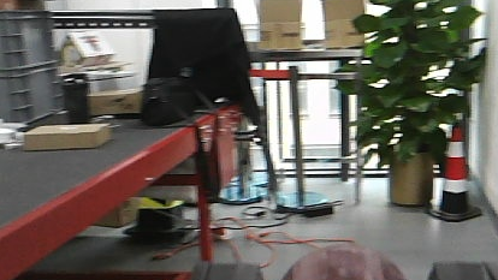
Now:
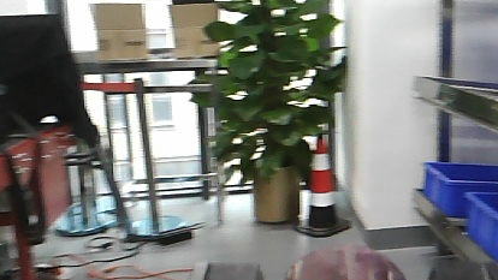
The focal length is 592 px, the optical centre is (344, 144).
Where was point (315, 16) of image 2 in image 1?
[457, 8]
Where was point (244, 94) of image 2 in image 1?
[386, 82]
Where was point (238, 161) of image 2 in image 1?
[376, 146]
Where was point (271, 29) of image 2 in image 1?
[414, 21]
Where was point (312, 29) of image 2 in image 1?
[453, 21]
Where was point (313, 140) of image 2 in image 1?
[449, 128]
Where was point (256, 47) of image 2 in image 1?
[399, 38]
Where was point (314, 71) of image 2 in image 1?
[453, 62]
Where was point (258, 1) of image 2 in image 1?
out of view
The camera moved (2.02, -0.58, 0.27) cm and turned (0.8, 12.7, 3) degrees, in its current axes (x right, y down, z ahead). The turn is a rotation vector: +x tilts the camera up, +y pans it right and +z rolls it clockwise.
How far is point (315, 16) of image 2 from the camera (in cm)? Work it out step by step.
In image 1: (457, 8)
Lens distortion: small
Without the rotation = (457, 8) rotated by (-0.8, -12.7, -3) degrees = (317, 17)
Disparity in x = 317 - 315 = 2 px, too small to triangulate
Depth ~ 322.0 cm
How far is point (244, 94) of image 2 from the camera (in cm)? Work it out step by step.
In image 1: (386, 82)
Lens distortion: small
Without the rotation = (386, 82) rotated by (-0.8, -12.7, -3) degrees = (251, 91)
Disparity in x = 251 - 244 = 7 px, too small to triangulate
Depth ~ 314.9 cm
